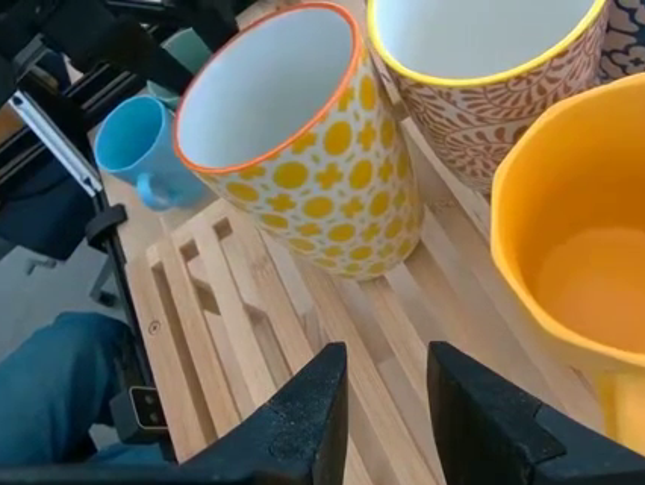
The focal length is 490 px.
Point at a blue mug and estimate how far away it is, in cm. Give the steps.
Location: (149, 161)
Opposite edges: (119, 107), (168, 208)
Span in pixels = √((168 − 119)² + (208 − 107)²) = 112 px
Physical span ≈ 11.3 cm
Distance = focal length × physical span / span in pixels = 490 × 11.3 / 112 = 49.4 cm
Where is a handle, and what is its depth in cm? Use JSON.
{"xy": [633, 393], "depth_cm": 14.2}
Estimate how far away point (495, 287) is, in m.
0.24
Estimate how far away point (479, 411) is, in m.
0.07
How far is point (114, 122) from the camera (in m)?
0.50
